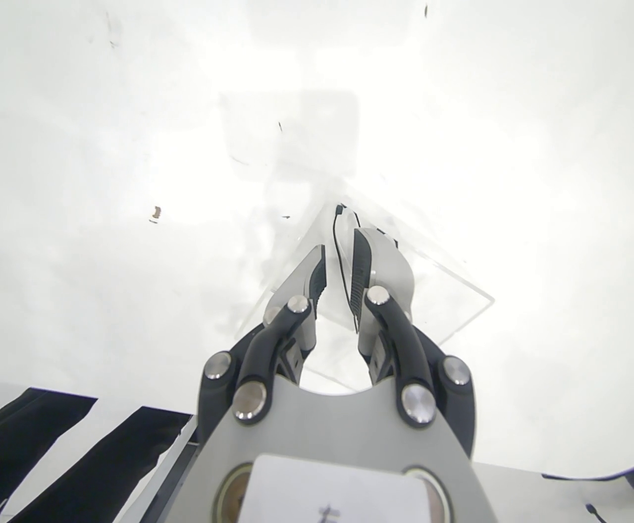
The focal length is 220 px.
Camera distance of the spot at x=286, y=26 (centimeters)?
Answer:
9.4 cm from the camera.
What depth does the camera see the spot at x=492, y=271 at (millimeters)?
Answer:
Approximately 144 mm.
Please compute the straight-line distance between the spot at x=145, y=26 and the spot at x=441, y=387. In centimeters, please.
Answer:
That's roughly 17.7 cm.
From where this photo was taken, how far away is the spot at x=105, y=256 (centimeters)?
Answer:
Its depth is about 14.3 cm.
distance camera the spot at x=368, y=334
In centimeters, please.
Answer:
The spot at x=368, y=334 sits about 8.1 cm away.
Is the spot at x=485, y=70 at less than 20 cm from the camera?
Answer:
Yes.
